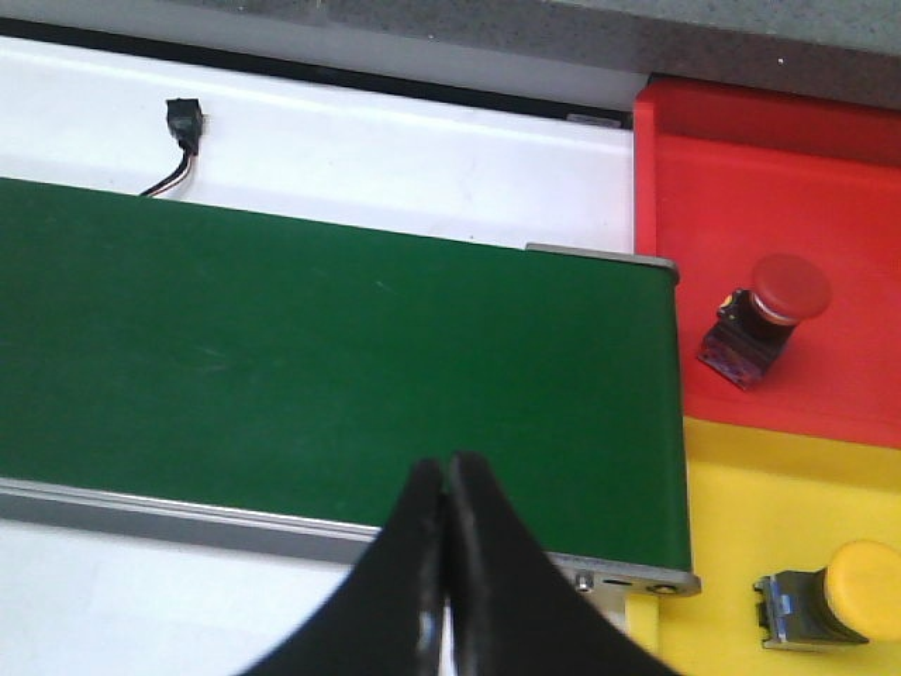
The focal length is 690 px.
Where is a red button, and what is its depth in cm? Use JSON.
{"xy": [790, 285], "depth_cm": 33.8}
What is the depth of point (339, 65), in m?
0.50
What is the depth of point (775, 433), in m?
0.35
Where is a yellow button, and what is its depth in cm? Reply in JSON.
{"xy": [865, 569], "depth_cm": 26.9}
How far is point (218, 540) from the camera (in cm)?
30.9
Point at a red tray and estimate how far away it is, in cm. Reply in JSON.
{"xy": [749, 175], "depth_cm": 48.2}
